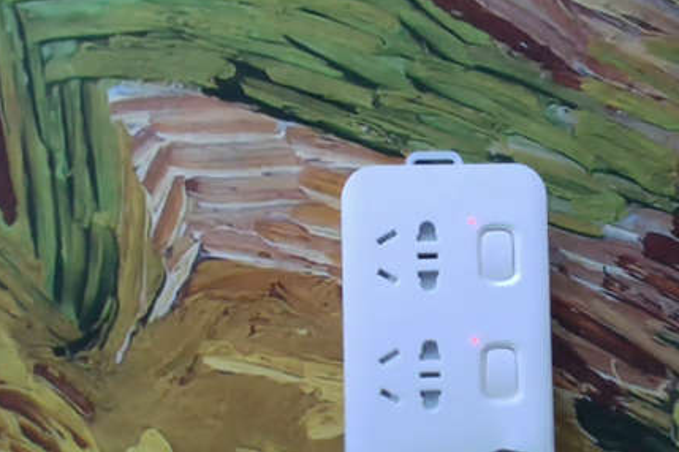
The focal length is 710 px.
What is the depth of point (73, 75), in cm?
27.1
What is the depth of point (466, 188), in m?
0.25
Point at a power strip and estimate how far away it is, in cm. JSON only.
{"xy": [443, 218], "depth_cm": 25.0}
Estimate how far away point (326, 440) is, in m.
0.27
